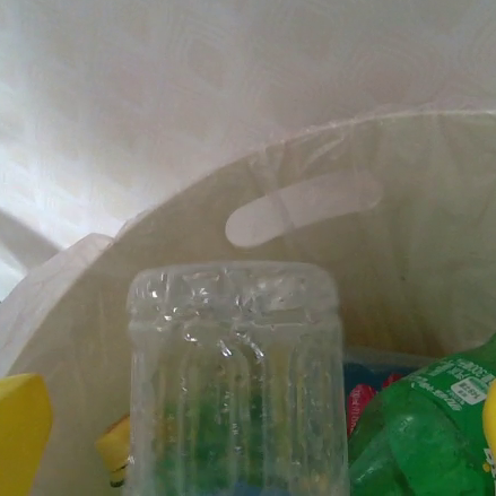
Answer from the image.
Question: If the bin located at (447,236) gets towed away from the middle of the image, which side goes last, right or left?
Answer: Left

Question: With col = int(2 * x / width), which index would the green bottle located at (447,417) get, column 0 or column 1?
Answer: Column 1

